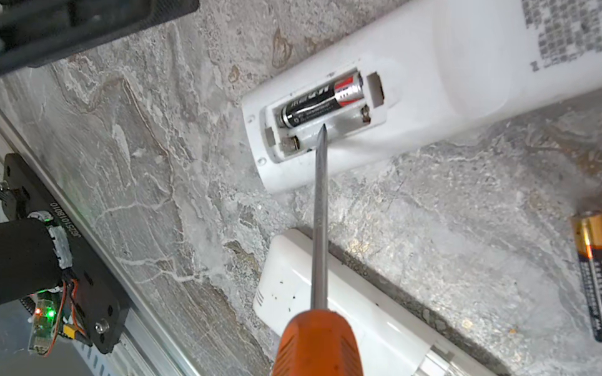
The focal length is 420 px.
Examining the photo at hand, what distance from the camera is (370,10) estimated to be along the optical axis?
0.619 feet

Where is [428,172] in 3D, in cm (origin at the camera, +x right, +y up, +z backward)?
(5.4, 0.5, -18.1)

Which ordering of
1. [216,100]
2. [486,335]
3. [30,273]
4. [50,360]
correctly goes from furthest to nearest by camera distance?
[50,360] > [30,273] > [216,100] > [486,335]

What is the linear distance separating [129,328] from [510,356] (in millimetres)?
295

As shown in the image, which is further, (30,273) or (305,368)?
(30,273)

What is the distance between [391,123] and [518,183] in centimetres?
5.3

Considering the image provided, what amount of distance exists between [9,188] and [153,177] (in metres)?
0.22

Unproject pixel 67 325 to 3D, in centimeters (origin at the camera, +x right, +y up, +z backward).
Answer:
(-21.8, -12.2, -38.2)

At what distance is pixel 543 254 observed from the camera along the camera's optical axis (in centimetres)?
15.7

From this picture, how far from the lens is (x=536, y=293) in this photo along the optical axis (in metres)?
0.16

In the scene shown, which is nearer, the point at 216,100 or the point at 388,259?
the point at 388,259

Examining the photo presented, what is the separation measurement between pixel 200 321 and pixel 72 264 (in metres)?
0.15

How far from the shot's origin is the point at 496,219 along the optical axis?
16.6 cm

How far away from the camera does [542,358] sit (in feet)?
0.52

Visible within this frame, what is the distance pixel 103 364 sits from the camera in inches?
14.66

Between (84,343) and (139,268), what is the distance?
119mm

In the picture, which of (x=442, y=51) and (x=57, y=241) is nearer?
(x=442, y=51)

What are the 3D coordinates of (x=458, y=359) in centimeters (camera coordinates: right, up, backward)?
(6.6, -6.8, -16.9)

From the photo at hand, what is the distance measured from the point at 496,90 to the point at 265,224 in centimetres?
13.7

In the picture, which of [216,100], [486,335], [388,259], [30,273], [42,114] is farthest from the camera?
[42,114]

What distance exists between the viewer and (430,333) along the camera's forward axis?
0.18m

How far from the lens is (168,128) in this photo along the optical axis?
0.28m

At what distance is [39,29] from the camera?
0.291ft
